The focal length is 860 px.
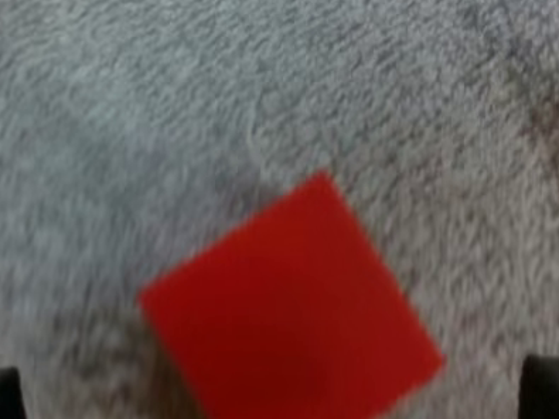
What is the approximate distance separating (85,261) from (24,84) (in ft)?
0.123

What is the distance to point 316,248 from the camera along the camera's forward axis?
0.442ft

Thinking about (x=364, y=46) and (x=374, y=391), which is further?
(x=364, y=46)

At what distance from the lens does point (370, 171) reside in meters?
0.179

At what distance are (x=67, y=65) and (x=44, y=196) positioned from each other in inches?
1.04

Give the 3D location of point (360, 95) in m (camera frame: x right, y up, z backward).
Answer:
(0.017, 0.023, -0.179)

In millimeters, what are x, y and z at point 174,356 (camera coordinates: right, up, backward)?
(-16, -22, -131)

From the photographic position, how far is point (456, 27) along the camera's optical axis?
182 millimetres

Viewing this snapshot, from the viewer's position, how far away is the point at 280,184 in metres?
0.176

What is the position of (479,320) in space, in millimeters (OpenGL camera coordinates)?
(41, -23, -181)

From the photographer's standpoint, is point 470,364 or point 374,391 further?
point 470,364

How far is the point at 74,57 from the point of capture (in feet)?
0.561

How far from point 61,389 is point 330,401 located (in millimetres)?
63

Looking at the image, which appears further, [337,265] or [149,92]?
[149,92]

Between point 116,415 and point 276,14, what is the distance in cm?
8.7

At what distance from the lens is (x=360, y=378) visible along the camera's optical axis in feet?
0.442

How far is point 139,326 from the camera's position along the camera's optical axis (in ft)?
0.564

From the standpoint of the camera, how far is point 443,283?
0.180 metres

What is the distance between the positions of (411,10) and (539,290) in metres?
0.064

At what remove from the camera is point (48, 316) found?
16.9 cm

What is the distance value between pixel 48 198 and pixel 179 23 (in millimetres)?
44
